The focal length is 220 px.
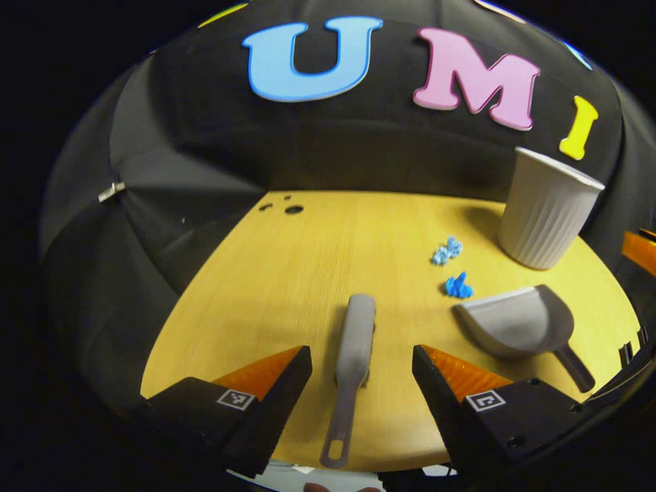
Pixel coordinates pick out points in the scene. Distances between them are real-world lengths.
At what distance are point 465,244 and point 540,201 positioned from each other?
209 mm

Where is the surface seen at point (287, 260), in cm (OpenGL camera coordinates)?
(-8.3, -3.1, -43.5)

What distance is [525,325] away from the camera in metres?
0.221

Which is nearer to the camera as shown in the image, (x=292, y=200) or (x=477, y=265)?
(x=477, y=265)

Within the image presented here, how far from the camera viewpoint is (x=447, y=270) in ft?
1.210

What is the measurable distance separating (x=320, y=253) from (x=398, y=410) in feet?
1.130

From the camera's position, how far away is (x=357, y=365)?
19.1 cm

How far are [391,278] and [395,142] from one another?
389mm

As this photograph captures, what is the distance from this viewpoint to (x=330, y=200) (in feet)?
2.103

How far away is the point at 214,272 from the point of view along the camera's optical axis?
1.372 feet

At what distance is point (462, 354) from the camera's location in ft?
0.750

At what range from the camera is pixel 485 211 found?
0.546 metres

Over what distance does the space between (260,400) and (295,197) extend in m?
0.657

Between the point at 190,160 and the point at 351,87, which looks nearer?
the point at 351,87

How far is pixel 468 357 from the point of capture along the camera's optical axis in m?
0.222

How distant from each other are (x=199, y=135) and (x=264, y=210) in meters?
0.342

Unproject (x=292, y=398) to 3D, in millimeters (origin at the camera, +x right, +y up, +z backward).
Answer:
(-25, -98, -96)

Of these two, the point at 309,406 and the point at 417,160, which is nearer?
the point at 309,406

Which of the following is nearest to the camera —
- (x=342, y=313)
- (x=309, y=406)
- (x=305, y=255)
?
(x=309, y=406)

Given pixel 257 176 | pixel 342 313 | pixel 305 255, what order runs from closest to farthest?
pixel 342 313
pixel 305 255
pixel 257 176

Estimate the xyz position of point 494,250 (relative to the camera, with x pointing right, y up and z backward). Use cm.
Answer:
(38.0, -1.0, -39.7)

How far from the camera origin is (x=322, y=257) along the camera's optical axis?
434mm

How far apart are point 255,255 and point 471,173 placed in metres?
0.628
